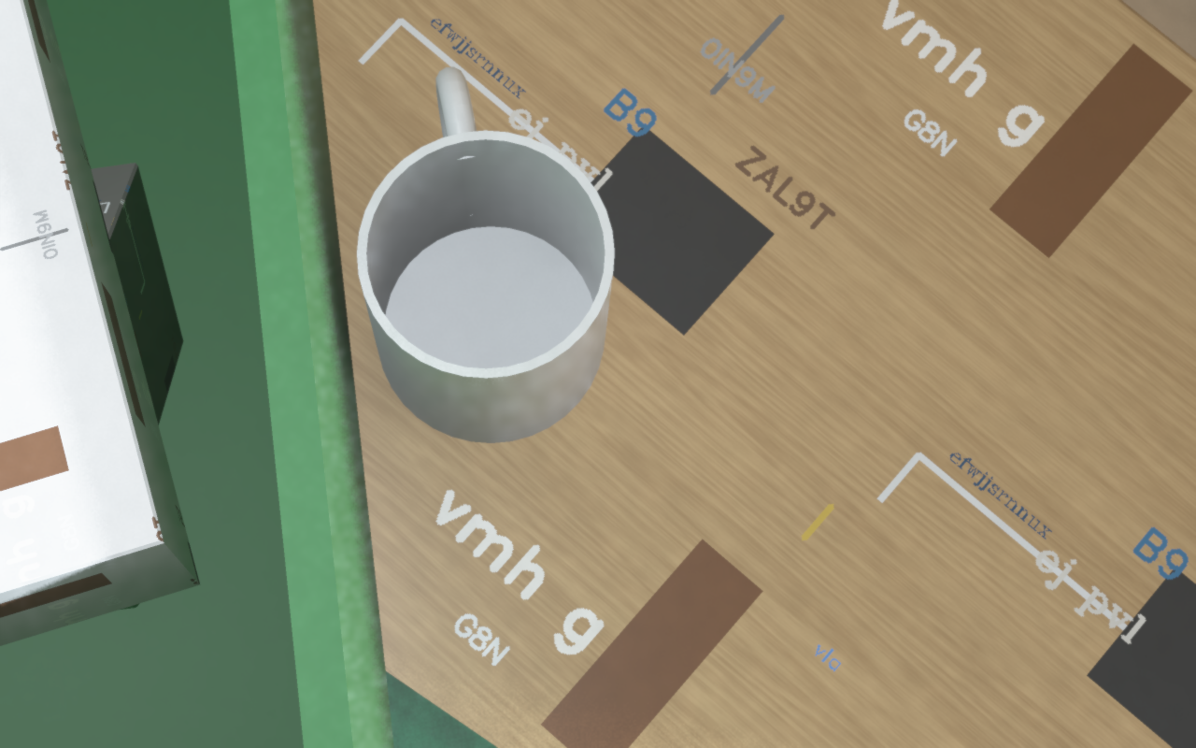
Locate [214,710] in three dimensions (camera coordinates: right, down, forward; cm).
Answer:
(-13.0, 11.4, 81.5)

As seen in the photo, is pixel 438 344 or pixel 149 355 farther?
pixel 438 344

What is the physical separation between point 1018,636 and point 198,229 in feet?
1.056

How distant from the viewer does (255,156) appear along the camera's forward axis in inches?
24.95

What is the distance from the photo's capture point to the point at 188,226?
0.854m

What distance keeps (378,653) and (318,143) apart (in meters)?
0.168

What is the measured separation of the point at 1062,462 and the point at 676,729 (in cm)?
16.6

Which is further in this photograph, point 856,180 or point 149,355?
point 856,180

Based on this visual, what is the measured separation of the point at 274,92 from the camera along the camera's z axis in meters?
0.638

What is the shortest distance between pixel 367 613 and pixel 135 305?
0.120 meters

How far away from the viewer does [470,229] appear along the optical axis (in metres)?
0.858

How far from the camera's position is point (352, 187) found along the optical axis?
864mm

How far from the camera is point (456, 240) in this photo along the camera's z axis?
856 mm

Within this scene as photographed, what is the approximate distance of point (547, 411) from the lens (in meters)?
0.819

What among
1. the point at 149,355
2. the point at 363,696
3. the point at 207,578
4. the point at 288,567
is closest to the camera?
the point at 288,567

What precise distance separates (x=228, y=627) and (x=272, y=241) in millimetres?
232

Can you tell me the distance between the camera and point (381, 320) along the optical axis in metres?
0.751

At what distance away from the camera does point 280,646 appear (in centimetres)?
82.0

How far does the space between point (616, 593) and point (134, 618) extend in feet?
0.543

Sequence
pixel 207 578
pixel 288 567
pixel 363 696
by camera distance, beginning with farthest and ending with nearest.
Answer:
pixel 207 578 > pixel 363 696 > pixel 288 567

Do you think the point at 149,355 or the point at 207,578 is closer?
the point at 149,355

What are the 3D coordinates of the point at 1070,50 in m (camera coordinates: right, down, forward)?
(0.174, -0.119, 0.884)

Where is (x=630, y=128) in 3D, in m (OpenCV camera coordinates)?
(0.012, -0.089, 0.872)
